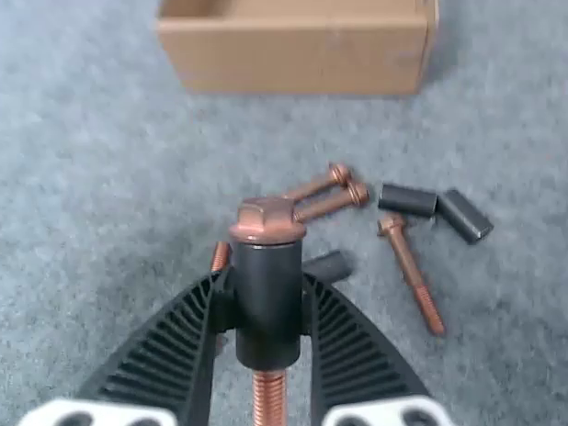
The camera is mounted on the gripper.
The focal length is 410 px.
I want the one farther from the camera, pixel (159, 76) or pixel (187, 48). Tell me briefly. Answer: Farther: pixel (159, 76)
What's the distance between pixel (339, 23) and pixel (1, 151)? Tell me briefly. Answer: Estimated: 11.5 in.
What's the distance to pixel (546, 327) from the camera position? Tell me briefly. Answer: Maybe 9.0 in.
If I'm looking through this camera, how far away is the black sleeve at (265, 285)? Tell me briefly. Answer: Maybe 4.5 in.
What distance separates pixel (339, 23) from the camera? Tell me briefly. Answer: The depth is 10.2 in.
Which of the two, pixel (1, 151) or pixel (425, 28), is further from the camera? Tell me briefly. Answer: It would be pixel (1, 151).
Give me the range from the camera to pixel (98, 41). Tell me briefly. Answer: About 15.6 in.
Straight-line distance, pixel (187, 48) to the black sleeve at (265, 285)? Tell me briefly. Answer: Roughly 9.5 in in a straight line.
